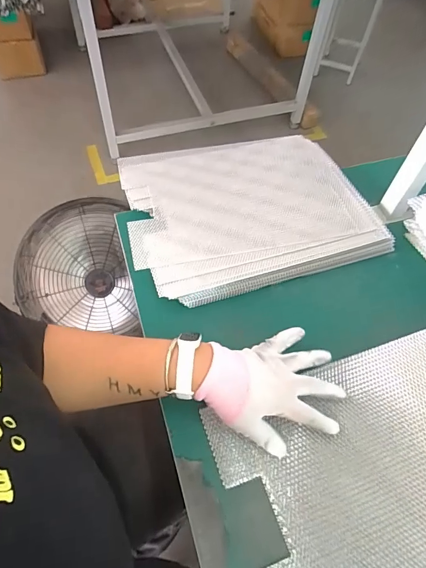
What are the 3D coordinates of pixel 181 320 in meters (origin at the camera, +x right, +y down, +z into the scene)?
(-0.044, 0.050, 0.521)

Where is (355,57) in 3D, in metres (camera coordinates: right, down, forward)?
(0.770, -1.220, 2.046)

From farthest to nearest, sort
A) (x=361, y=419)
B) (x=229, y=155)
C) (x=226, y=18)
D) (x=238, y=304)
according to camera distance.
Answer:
1. (x=226, y=18)
2. (x=229, y=155)
3. (x=238, y=304)
4. (x=361, y=419)

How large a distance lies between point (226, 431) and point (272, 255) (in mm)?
242

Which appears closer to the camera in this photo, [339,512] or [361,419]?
[339,512]

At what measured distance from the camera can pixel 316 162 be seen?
63.9cm

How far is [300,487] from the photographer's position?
1.355ft

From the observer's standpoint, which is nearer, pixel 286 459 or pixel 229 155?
pixel 286 459

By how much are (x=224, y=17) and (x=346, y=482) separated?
2635mm

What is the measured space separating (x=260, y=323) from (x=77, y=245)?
2.206 feet

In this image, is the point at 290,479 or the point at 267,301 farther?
the point at 267,301

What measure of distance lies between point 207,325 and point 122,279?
0.594 m

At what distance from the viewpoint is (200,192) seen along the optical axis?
1.926 feet

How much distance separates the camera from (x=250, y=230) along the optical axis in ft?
1.820

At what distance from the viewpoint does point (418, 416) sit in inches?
18.12

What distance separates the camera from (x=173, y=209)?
0.573 meters

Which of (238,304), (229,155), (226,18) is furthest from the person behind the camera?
(226,18)

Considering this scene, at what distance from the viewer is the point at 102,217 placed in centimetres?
104.9

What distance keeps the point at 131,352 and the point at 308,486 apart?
0.785 ft

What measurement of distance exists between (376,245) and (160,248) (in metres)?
0.319

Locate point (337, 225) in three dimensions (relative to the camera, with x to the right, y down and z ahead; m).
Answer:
(0.184, -0.087, 0.565)

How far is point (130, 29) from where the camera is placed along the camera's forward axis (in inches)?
83.55

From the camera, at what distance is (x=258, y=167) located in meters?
0.626
